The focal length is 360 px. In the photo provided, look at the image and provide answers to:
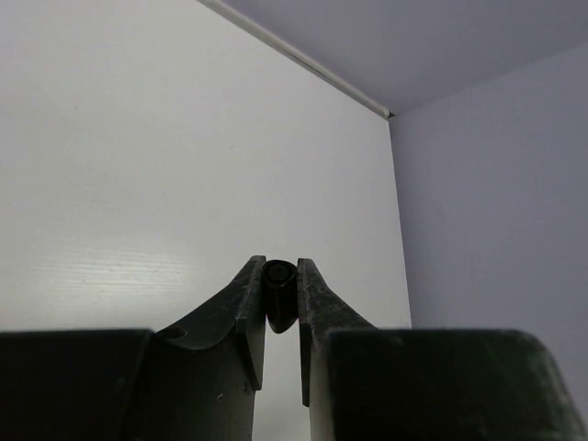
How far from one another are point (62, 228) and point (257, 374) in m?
0.285

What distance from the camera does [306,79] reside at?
62.6 cm

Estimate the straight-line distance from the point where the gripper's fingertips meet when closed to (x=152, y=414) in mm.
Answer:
110

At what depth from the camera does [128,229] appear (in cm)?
35.1

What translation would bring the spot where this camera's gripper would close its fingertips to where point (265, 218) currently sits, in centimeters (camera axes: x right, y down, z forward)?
(-3.6, -2.6, 34.2)

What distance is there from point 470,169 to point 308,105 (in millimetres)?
377

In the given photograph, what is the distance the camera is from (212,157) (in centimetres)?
44.4

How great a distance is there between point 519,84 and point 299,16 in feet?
1.498

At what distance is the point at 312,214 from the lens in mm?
569

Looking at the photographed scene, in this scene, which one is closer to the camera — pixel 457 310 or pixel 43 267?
pixel 43 267

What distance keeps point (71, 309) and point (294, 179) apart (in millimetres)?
341

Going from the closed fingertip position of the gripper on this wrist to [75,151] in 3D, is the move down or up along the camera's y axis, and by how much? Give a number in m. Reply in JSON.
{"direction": "up", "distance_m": 0.085}

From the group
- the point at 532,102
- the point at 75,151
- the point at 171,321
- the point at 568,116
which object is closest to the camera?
the point at 75,151

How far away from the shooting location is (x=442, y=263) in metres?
0.761

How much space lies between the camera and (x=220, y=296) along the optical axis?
0.327 ft

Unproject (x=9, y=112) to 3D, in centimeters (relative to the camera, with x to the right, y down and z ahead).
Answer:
(-23.9, -9.4, 29.6)

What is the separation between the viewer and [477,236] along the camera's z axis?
720 millimetres

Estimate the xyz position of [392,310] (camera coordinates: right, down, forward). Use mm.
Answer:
(187, 166, 699)

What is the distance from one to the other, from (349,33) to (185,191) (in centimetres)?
40.5

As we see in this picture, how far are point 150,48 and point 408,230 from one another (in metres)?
0.619

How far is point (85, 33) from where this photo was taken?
0.354 meters

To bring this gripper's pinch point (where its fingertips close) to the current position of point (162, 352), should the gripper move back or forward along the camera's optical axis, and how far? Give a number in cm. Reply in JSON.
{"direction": "back", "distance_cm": 10.9}

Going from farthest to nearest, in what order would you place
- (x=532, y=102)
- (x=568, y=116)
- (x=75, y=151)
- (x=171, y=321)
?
(x=532, y=102), (x=568, y=116), (x=171, y=321), (x=75, y=151)

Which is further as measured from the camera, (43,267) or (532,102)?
(532,102)

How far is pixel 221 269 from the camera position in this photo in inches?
16.72

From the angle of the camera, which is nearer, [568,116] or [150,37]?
[150,37]

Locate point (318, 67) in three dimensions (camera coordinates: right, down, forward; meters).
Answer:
(0.040, -0.293, 0.663)
